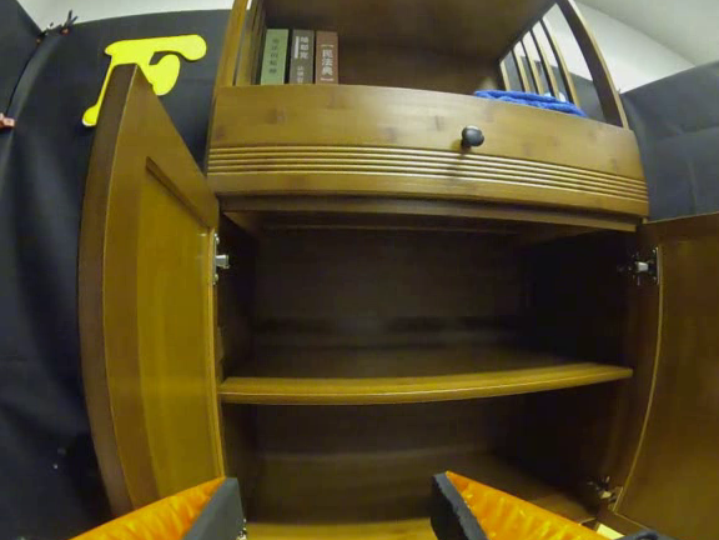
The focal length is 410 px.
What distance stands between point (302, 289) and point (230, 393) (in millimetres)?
375

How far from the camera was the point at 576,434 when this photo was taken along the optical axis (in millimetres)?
555

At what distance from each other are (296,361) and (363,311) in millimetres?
222

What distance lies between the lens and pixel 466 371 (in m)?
0.486

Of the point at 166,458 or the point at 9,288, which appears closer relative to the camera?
the point at 166,458

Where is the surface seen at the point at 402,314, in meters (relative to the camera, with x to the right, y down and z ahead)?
(0.083, 0.096, 0.757)

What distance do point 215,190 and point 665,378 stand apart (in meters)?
0.587

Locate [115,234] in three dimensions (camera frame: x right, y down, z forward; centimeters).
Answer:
(-8.3, -1.5, 11.9)

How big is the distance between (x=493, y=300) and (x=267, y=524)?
25.00 inches

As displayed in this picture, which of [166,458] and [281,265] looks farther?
[281,265]

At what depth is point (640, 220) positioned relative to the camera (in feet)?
1.465

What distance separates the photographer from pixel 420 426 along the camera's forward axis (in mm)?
761

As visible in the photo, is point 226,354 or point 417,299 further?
point 417,299

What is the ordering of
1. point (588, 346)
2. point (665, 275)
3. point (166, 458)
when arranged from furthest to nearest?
point (588, 346) > point (665, 275) > point (166, 458)

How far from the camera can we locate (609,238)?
0.520 metres

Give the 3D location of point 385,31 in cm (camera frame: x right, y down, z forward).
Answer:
(6.7, -61.6, 75.9)

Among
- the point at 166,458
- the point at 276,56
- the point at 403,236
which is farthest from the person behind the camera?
the point at 403,236

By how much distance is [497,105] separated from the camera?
437 mm

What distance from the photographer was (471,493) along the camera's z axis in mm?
119

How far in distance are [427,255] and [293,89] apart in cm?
46.6

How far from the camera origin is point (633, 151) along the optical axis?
44.9cm

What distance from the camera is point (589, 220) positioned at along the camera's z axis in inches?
17.36

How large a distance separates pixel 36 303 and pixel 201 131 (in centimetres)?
58.2
